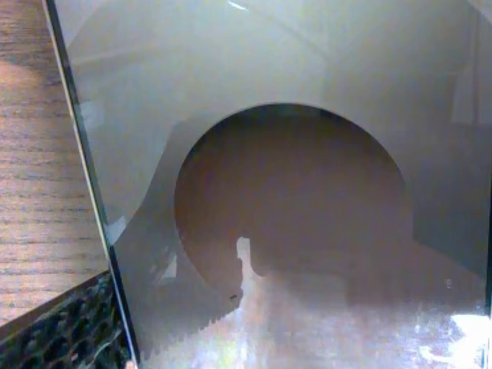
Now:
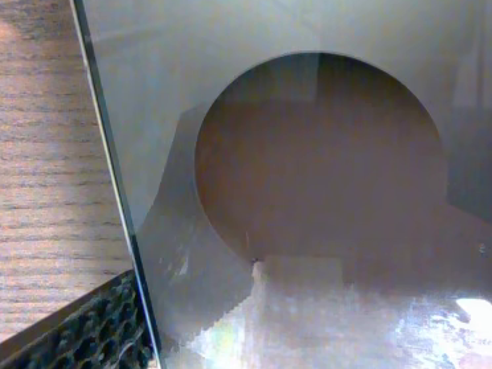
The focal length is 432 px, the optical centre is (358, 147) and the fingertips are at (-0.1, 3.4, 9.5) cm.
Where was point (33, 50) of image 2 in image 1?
[54, 96]
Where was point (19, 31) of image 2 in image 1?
[41, 77]
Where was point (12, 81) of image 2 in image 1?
[33, 123]
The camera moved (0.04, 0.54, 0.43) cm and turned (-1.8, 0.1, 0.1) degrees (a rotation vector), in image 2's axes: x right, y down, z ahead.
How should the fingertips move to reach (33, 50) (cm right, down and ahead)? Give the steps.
Match in image 1: (54, 96)
Lens distortion: small
Corrected for the turn = (54, 96) rotated by (1.8, -0.1, -0.1) degrees = (51, 83)
Parallax in y = 83 − 50 = 33 px
Pixels from centre = 83 − 147 = -64 px
Depth = (focal length × move down − pixels from centre × move ahead) ÷ parallax = (432 × 0.54 − (-64) × 0.43) ÷ 33 = (233.28 − (-27.52)) ÷ 33 = 260.8 ÷ 33 = 7.9 cm
Right of the camera = (x − centre x) × depth ÷ focal length = (33 − 358) × 7.9 ÷ 432 = -5.9 cm
Down from the camera = (y − centre y) × depth ÷ focal length = (50 − 147) × 7.9 ÷ 432 = -1.8 cm
From the fingertips = (right, down, depth) − fingertips = (-5.9, -1.8, 7.9) − (-0.1, 3.4, 9.5) = (-5.8, -5.2, -1.6) cm
Between the fingers? no
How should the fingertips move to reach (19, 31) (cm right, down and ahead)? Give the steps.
Match in image 1: (41, 77)
Lens distortion: small
Corrected for the turn = (41, 77) rotated by (1.8, -0.1, -0.1) degrees = (38, 63)
Parallax in y = 63 − 31 = 32 px
Pixels from centre = 63 − 147 = -84 px
Depth = (focal length × move down − pixels from centre × move ahead) ÷ parallax = (432 × 0.54 − (-84) × 0.43) ÷ 32 = (233.28 − (-36.12)) ÷ 32 = 269.4 ÷ 32 = 8.4 cm
Right of the camera = (x − centre x) × depth ÷ focal length = (19 − 358) × 8.4 ÷ 432 = -6.6 cm
Down from the camera = (y − centre y) × depth ÷ focal length = (31 − 147) × 8.4 ÷ 432 = -2.3 cm
From the fingertips = (right, down, depth) − fingertips = (-6.6, -2.3, 8.4) − (-0.1, 3.4, 9.5) = (-6.5, -5.7, -1.1) cm
Between the fingers? no
